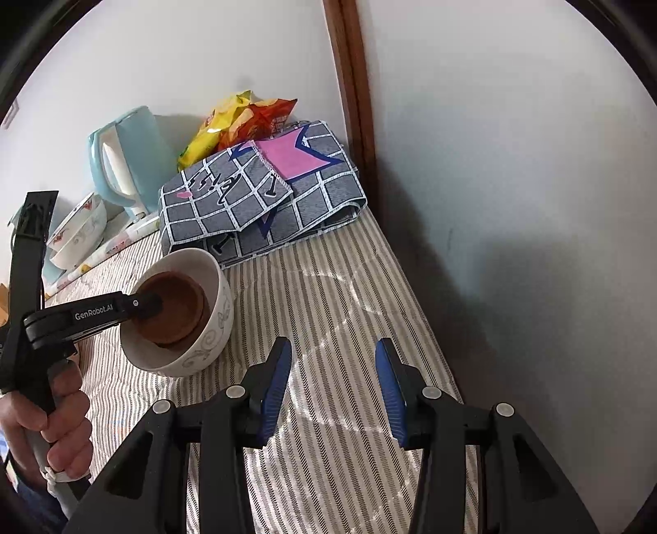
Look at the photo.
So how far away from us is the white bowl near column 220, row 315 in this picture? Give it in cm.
17.8 centimetres
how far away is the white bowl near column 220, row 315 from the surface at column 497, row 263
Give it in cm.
28.8 centimetres
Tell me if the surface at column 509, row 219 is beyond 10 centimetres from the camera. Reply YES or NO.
YES
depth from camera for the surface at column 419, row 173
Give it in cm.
36.3 centimetres
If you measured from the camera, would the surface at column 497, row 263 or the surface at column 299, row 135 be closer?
the surface at column 497, row 263
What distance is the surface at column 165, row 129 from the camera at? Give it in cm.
37.2 centimetres
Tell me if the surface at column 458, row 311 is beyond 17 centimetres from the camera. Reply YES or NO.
YES
